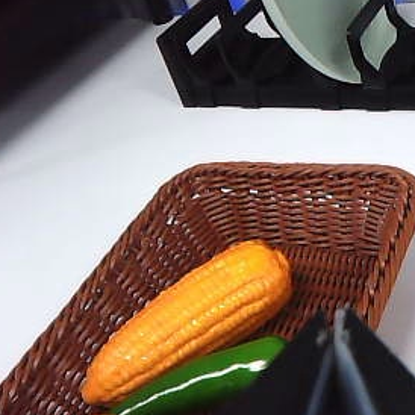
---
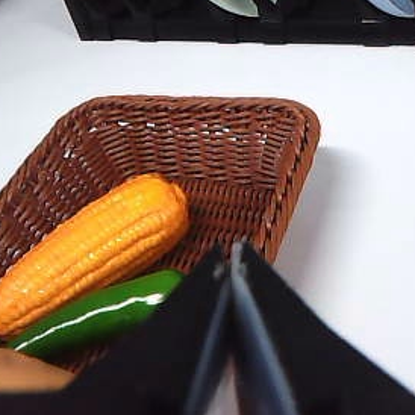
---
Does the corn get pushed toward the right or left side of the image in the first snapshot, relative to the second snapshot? right
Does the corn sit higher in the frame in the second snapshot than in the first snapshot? yes
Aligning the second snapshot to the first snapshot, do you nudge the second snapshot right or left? right
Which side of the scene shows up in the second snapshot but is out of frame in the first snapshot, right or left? right
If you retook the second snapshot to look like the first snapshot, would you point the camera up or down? up
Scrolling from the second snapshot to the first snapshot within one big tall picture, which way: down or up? up
